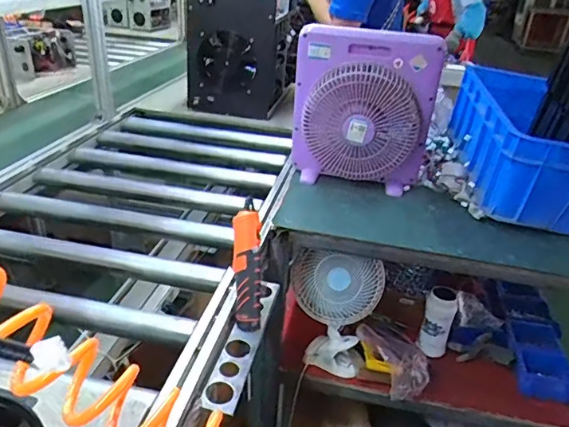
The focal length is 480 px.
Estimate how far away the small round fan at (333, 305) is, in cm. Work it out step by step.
Edges: (341, 253), (341, 378)
Actual size across the line of sight: about 30.4 cm
Size in the image = 378 - 253 = 125 px
Depth = focal length * actual size / size in the image = 480 * 30.4 / 125 = 116.7 cm
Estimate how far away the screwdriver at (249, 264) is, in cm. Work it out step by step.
Edges: (247, 198), (254, 330)
Actual size across the line of sight: about 22.1 cm
Size in the image = sqrt((254 - 247)^2 + (330 - 198)^2) = 132 px
Depth = focal length * actual size / size in the image = 480 * 22.1 / 132 = 80.4 cm
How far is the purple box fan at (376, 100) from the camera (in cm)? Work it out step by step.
Edges: (387, 30), (387, 195)
Actual size across the line of sight: about 37.4 cm
Size in the image = 195 - 30 = 165 px
Depth = focal length * actual size / size in the image = 480 * 37.4 / 165 = 108.8 cm
